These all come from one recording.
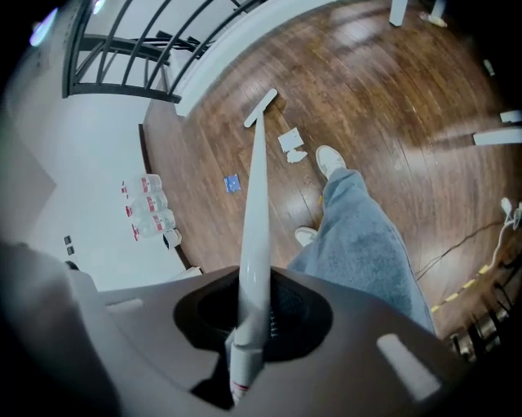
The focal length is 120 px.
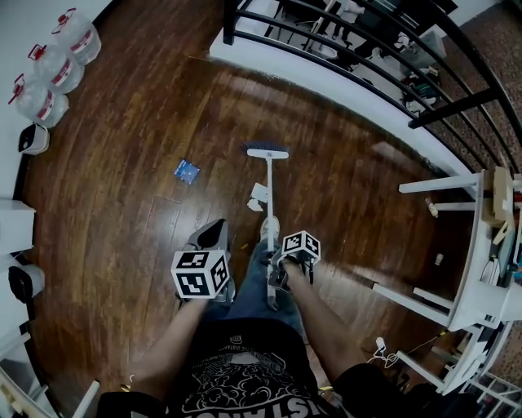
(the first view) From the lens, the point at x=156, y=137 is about 1.26m away.
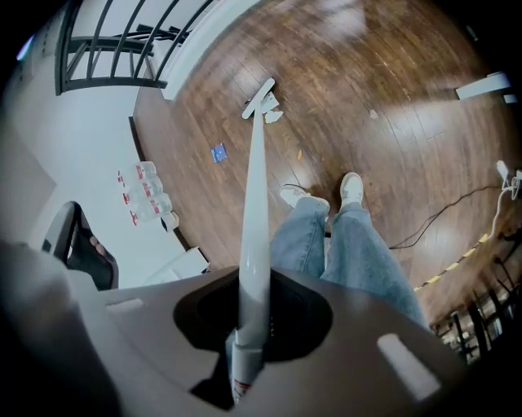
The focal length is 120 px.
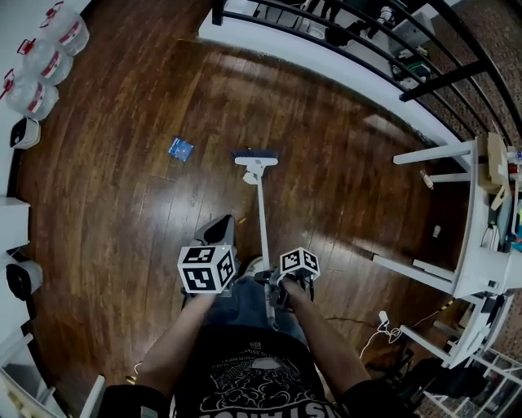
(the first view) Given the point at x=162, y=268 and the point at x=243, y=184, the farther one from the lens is the point at x=162, y=268.
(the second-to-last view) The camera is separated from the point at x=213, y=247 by 1.29m.
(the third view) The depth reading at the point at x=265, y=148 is 0.62m.
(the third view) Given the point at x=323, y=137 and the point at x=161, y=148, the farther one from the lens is the point at x=161, y=148.
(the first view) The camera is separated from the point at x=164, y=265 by 1.30m.
